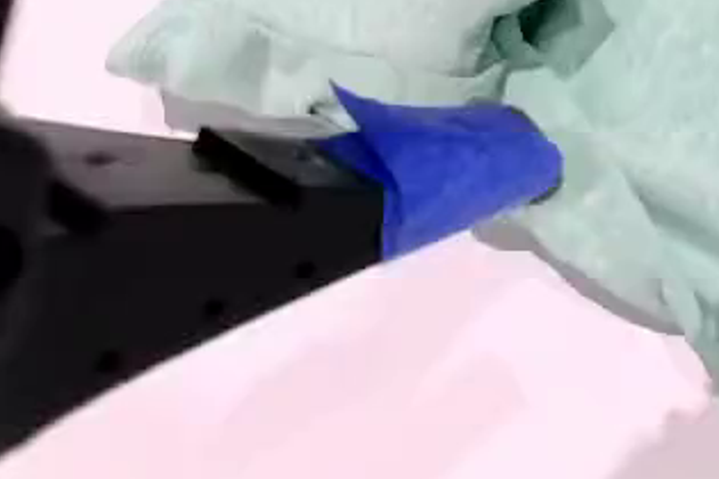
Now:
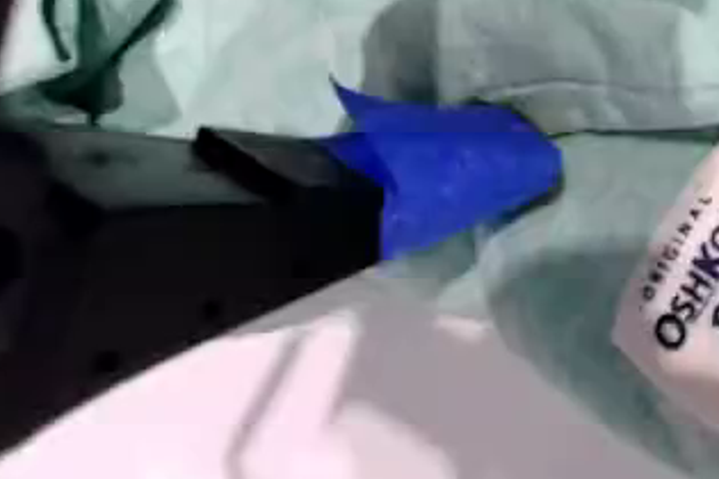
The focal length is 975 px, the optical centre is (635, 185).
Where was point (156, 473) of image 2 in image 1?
[509, 407]
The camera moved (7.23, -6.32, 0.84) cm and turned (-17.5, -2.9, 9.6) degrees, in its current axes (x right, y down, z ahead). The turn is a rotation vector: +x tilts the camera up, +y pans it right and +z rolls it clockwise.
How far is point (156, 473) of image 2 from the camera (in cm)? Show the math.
In image 1: (509, 407)
Lens distortion: too large to triangulate
Depth ≈ 17.3 cm
